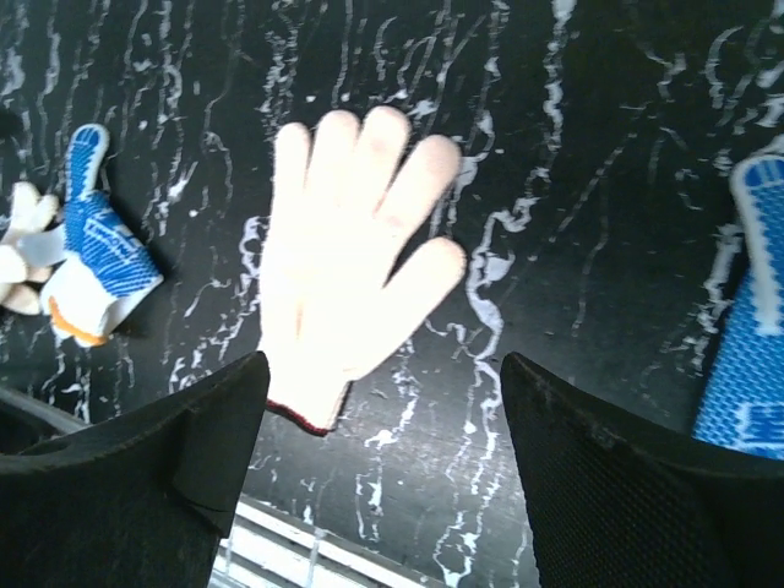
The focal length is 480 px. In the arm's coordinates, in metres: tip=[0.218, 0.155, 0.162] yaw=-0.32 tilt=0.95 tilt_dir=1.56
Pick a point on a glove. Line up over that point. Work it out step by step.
Glove: pixel (349, 263)
Spot straight below the gripper: (484, 337)
Error right in the picture ≈ -0.085 m
Error up in the picture ≈ 0.046 m
Picture right, in the arm's axes = (cos(yaw), sin(yaw)) = (cos(-0.32), sin(-0.32)) = (0.949, -0.315)
Picture up, in the arm's axes = (-sin(yaw), cos(yaw)) = (0.315, 0.949)
Move = error right · picture right + error up · picture up = -0.085 · (0.949, -0.315) + 0.046 · (0.315, 0.949) = (-0.066, 0.070) m
New position = tip + move = (0.218, 0.155) + (-0.066, 0.070) = (0.152, 0.225) m
Distance to move = √((-0.066)² + 0.070²) = 0.096 m
Lined up already (within 0.02 m)? 0.096 ≥ 0.02, so no
